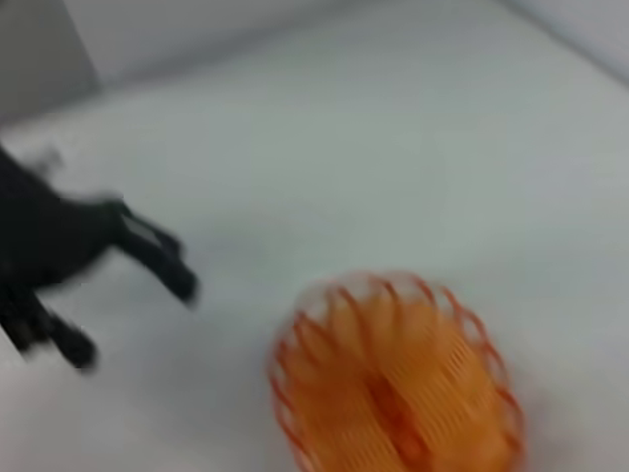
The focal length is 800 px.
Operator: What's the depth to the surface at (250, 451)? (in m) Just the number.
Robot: 0.466
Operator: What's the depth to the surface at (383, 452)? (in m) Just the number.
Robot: 0.432
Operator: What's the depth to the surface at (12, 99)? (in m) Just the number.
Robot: 1.206
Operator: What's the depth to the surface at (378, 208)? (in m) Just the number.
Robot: 0.603
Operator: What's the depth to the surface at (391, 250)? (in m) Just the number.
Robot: 0.566
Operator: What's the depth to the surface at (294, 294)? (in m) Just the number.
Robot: 0.553
